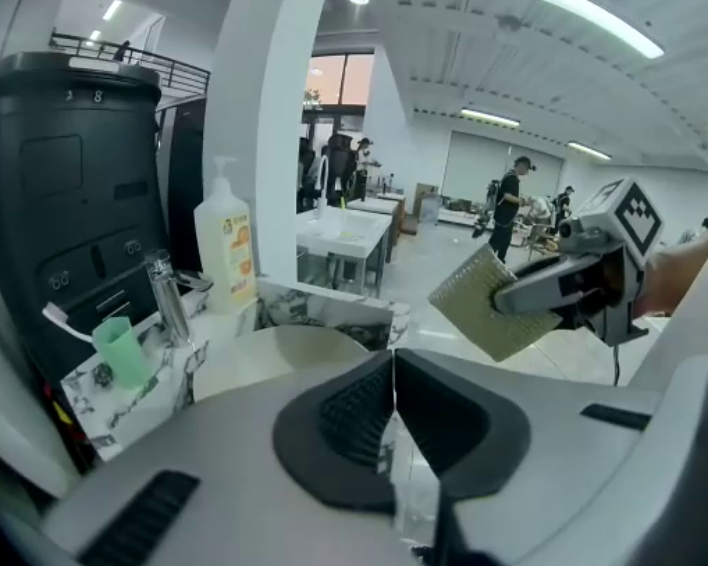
Measured from the camera, the farther of the scrubber at pixel column 488, row 302 and the surface at column 448, row 164 is the surface at column 448, row 164.
The distance between the camera and the surface at column 462, row 316 comes out to 198 millimeters.
The surface at column 448, row 164 and the scrubber at pixel column 488, row 302 sit about 4969 millimeters from each other.
From the viewpoint of this photo, the pan at pixel column 281, row 349 is 485 millimeters away.
The surface at column 480, row 182 sits deeper in the scene than the surface at column 285, row 120, by 3302 millimeters.
Checking the surface at column 502, row 139 against the surface at column 520, row 103, the farther from the camera turns out to be the surface at column 502, row 139.
By my estimate, the surface at column 291, row 245 is 784 millimeters from the camera.
